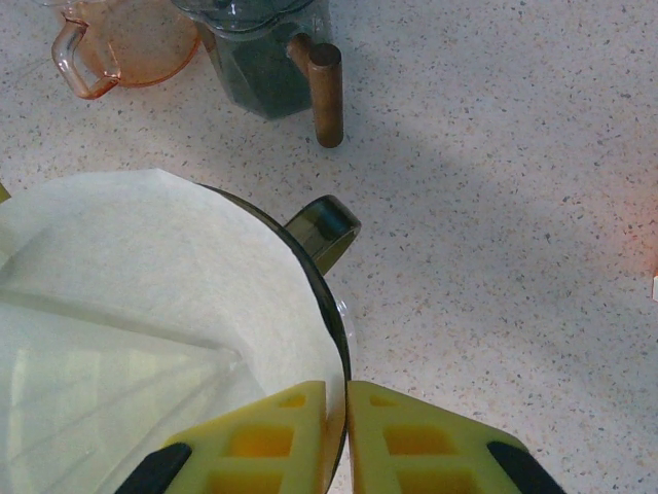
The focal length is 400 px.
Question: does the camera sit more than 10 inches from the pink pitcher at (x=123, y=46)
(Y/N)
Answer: Y.

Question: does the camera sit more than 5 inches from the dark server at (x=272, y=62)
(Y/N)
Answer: Y.

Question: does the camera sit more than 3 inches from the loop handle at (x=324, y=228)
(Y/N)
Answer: Y.

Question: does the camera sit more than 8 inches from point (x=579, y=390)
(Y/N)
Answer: Y.

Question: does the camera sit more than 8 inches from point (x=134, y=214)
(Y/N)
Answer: N.

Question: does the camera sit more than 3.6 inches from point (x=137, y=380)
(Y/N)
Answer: Y.

